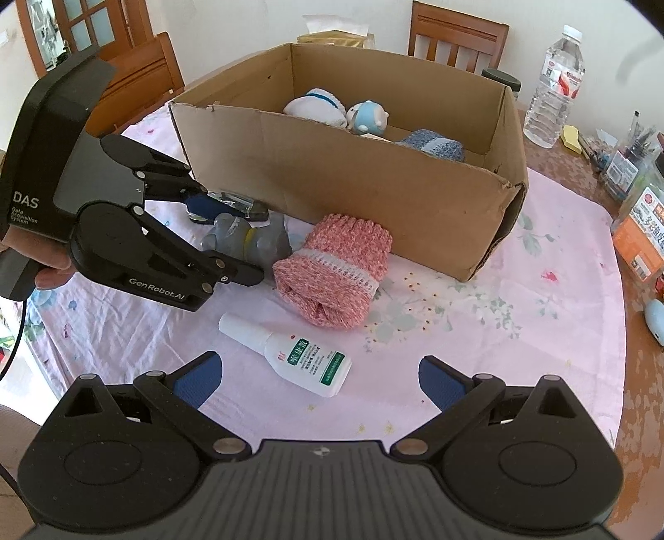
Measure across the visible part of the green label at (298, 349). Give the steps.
Real size ≈ 1.8 cm
Opposite edges: (290, 363), (305, 339)
Apparent size = √((305 − 290)² + (363 − 339)²) = 28 px
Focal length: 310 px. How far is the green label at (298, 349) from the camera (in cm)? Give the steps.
Distance from the camera = focal length × real size / apparent size = 310 × 1.8 / 28 = 19.9 cm
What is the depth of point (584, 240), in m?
0.255
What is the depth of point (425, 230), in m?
0.206
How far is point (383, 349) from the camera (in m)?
0.206
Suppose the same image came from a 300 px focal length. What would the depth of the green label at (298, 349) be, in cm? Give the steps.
Distance from the camera = focal length × real size / apparent size = 300 × 1.8 / 28 = 19.3 cm
